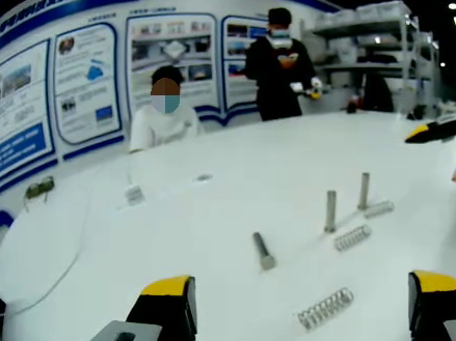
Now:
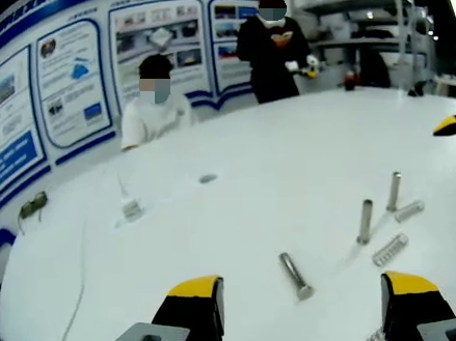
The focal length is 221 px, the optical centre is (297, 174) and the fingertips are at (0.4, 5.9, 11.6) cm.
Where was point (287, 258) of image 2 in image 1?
[258, 237]
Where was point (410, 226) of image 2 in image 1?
[376, 221]
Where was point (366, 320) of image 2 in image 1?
[319, 290]
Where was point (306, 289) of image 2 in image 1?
[270, 259]
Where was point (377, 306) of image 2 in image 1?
[347, 285]
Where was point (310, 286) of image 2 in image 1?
[273, 258]
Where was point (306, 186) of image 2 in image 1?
[288, 186]
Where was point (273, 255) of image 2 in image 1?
[248, 235]
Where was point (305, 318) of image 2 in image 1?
[266, 284]
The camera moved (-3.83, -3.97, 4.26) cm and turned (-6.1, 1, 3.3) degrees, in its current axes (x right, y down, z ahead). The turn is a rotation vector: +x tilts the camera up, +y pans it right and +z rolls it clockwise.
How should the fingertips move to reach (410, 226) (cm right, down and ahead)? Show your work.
Same point in image 1: (376, 221)
Lens distortion: too large to triangulate
Depth: about 26.0 cm
Right of the camera: about 15.0 cm
Down from the camera: about 6.9 cm
Offset = (right, down, depth) - fingertips = (15.0, 6.9, 26.0) - (0.4, 5.9, 11.6) = (14.6, 1.0, 14.4) cm
Would closing now pinch that exact spot? no
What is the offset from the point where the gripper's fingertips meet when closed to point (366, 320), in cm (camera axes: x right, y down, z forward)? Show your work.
Same point in image 1: (319, 290)
Lens distortion: too large to triangulate
Depth: about 16.0 cm
Right of the camera: about 6.1 cm
Down from the camera: about 13.2 cm
Offset = (right, down, depth) - fingertips = (6.1, 13.2, 16.0) - (0.4, 5.9, 11.6) = (5.7, 7.3, 4.4) cm
Would closing now pinch that exact spot? no
